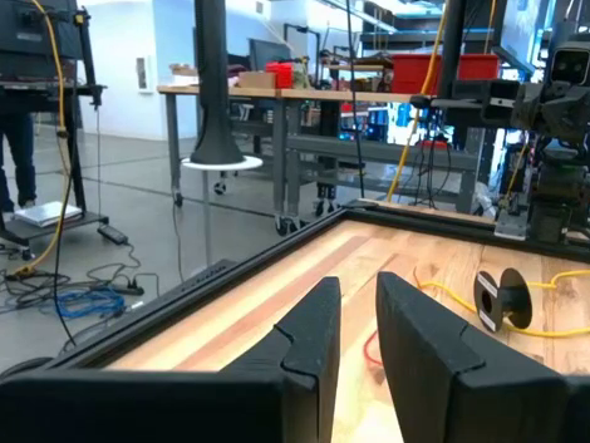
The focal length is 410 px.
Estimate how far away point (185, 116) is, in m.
3.720
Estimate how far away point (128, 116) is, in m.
5.591
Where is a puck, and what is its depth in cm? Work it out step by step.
Location: (501, 298)
Endpoints: (474, 303), (529, 295)
Size in the image = √((529 − 474)² + (303 − 295)²) = 56 px
Real size ≈ 6.3 cm
Depth = focal length × real size ÷ size in the image = 410 × 6.3 ÷ 56 = 46.1 cm
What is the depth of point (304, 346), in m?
0.066
